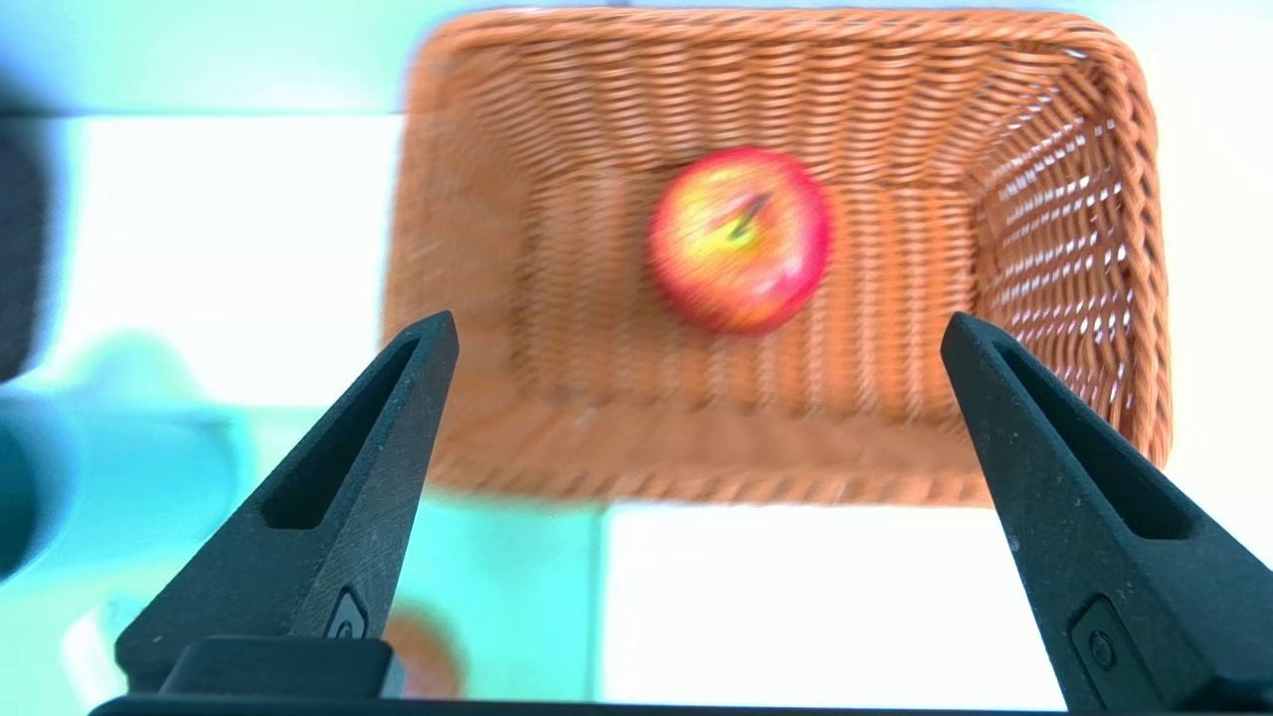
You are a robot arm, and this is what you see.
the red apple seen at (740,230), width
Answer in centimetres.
7.1 cm
